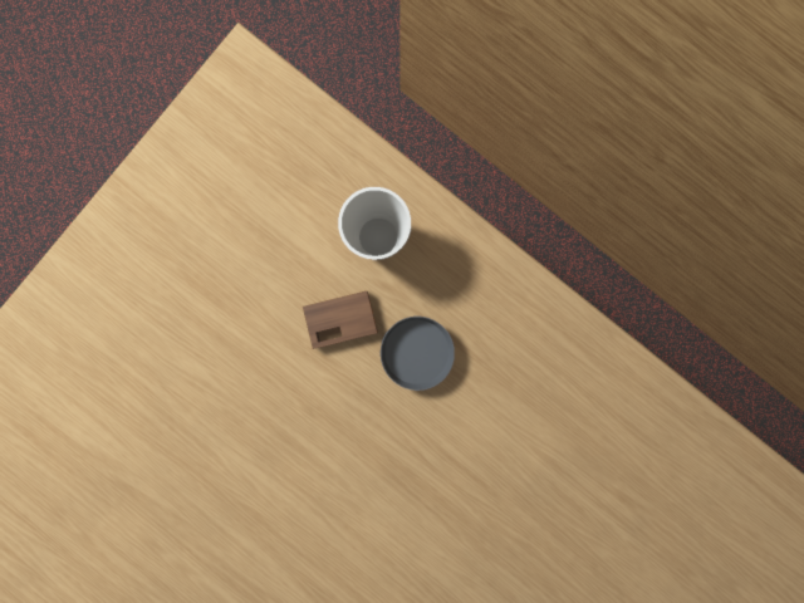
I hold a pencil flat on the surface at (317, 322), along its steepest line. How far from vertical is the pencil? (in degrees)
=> Approx. 90°.
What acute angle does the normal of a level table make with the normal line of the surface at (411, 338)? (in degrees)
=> Approx. 0°.
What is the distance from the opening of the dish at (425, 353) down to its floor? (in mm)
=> Approx. 20 millimetres.
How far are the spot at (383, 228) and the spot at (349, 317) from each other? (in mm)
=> Approx. 109 millimetres.
